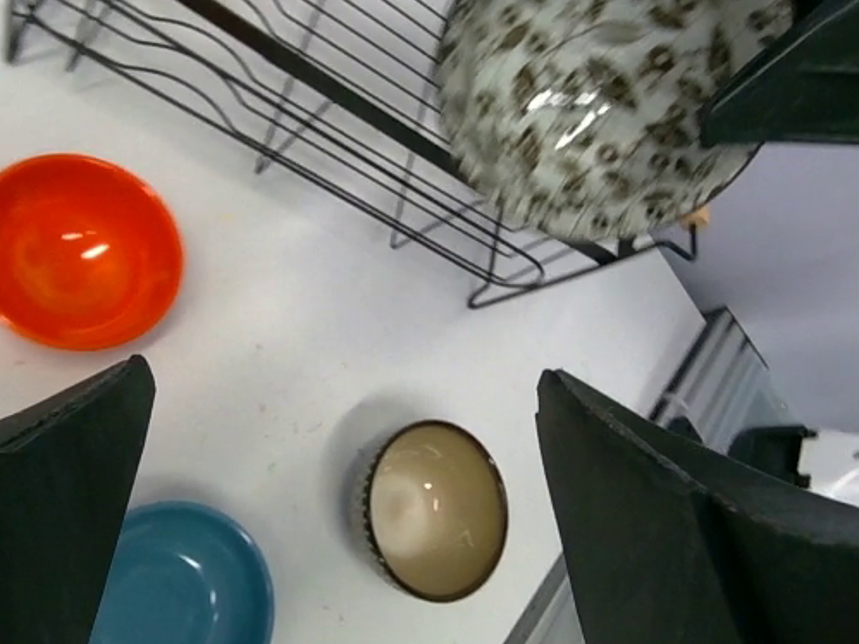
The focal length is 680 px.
Would pulling the blue bowl at pixel x=183, y=631 to the right bring it closer to the centre of the photo?
[a] no
[b] yes

b

For the part of the blue bowl at pixel x=183, y=631 to be deleted by the crop, which half of the frame should be trimmed off, right or left?
[a] left
[b] right

a

